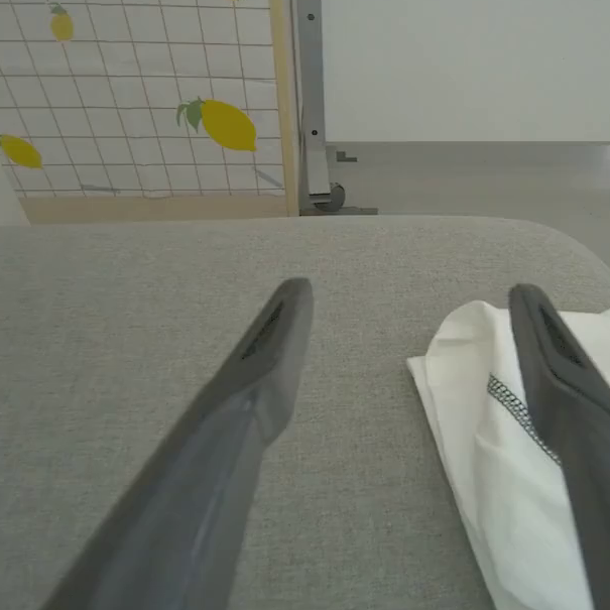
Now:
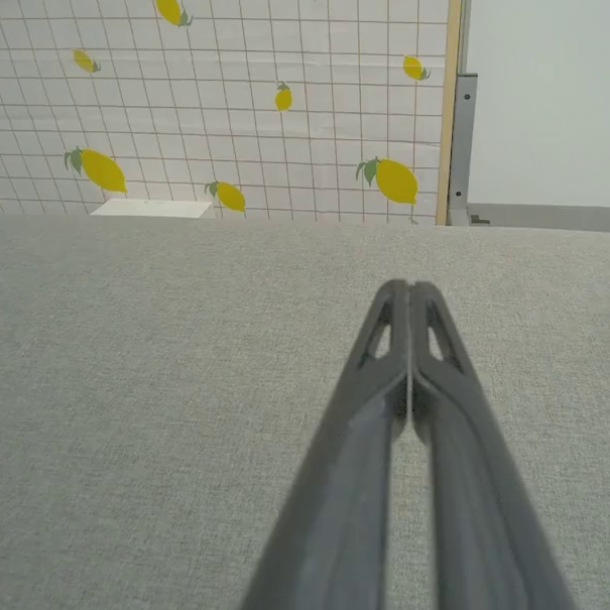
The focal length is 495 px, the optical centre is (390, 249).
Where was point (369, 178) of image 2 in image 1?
[194, 123]
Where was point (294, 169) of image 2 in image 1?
[98, 116]
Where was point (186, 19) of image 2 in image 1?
out of view
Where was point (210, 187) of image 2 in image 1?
out of view
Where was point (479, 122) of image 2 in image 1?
[329, 48]
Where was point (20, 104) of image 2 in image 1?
out of view
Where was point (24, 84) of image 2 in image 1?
out of view
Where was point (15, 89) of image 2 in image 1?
out of view
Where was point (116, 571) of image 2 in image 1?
out of view
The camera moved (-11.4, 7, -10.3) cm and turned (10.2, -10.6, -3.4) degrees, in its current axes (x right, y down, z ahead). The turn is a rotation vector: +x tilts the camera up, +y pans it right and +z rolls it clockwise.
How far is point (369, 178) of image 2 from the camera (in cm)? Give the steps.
Match in image 1: (194, 123)
Lens distortion: small
Without the rotation = (194, 123) rotated by (-10.2, 10.6, 3.4) degrees = (303, 210)
Parallax in x = 303 - 369 = -66 px
Pixels from centre = 303 - 390 = -87 px
Depth = (focal length * move right - pixels from centre * move ahead) / parallax = (495 * (-11.4) - (-87) * (-10.3)) / (-66) = (-5643 - 896.1) / (-66) = -6539.1 / (-66) = 99.1 cm
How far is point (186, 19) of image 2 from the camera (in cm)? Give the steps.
Match in image 1: out of view, so can't triangulate
Estimated depth: about 84.4 cm
